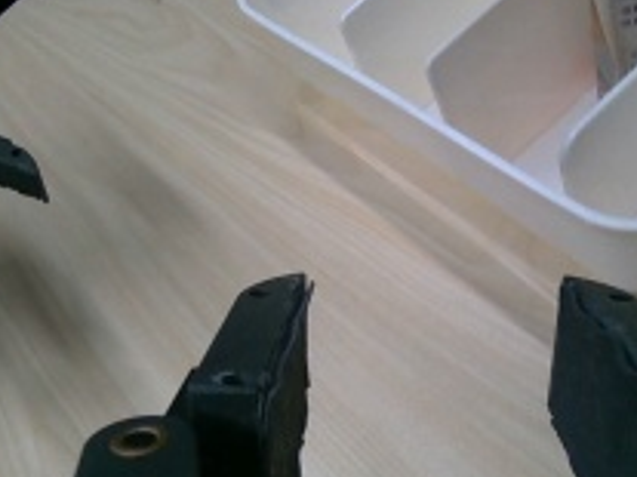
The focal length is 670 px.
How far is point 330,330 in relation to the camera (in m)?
0.241

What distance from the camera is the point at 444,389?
0.687ft

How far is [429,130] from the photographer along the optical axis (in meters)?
0.208

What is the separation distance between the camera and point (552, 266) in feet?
0.711

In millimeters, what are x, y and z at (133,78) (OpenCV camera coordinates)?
(-105, -92, 399)

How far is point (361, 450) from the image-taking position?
0.691 feet

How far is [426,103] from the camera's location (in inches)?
10.72

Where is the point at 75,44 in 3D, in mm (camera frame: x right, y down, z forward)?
(-157, -126, 454)

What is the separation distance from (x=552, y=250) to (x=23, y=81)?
37.5 cm

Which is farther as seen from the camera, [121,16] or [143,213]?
[121,16]

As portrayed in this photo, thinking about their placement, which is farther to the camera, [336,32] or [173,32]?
[173,32]

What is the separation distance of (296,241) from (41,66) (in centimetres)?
27.8

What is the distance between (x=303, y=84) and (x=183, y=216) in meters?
0.085

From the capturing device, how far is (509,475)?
0.186m

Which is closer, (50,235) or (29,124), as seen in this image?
(50,235)

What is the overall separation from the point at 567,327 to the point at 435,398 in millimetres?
124

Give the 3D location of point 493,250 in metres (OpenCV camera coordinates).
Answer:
(0.061, 0.004, 0.230)

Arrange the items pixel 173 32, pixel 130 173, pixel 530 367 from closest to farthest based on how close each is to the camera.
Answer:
pixel 530 367 < pixel 130 173 < pixel 173 32

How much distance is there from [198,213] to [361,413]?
0.436 ft

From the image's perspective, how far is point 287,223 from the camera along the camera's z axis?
28.1 centimetres

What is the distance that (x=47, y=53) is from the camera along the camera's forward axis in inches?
18.27

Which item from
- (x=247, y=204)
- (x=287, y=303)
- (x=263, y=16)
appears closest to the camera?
(x=287, y=303)
